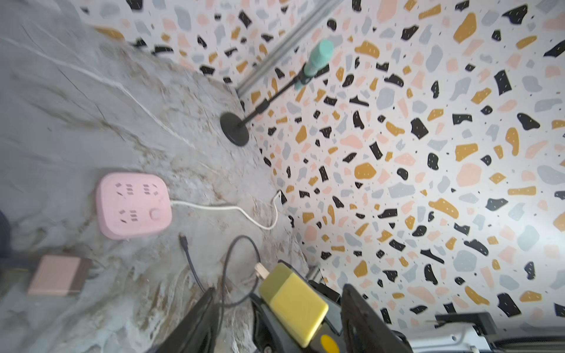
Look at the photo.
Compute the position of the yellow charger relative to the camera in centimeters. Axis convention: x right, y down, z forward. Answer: (0.8, 7.2, 13.3)
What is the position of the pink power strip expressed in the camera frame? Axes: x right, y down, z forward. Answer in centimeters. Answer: (-23.0, 4.3, 31.5)
